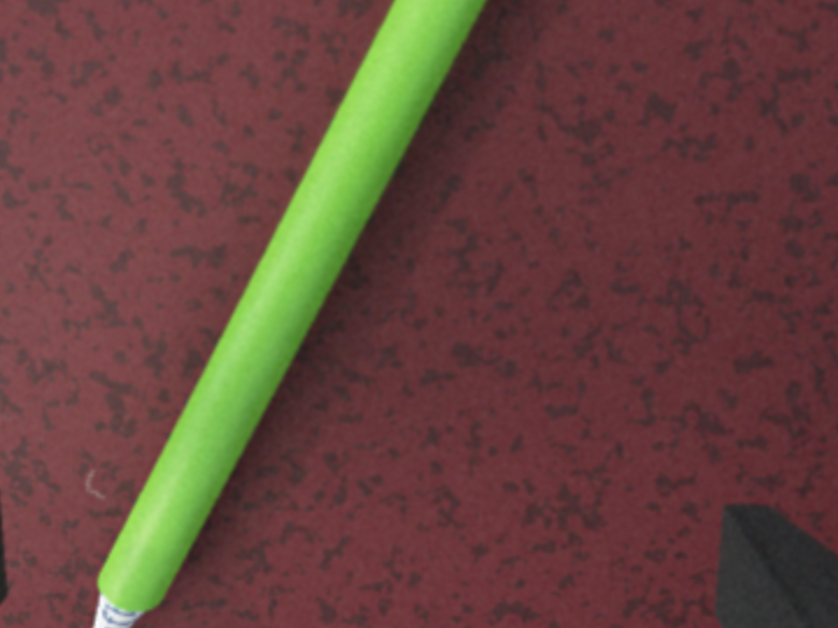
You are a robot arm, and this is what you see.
The lateral shift required before the jaws line up with the pen is 6 millimetres left.
To center on point x=685, y=203, the arm must translate right.
In the end effector frame, the vertical misalignment between the approach axis and the pen is 37 millimetres up.
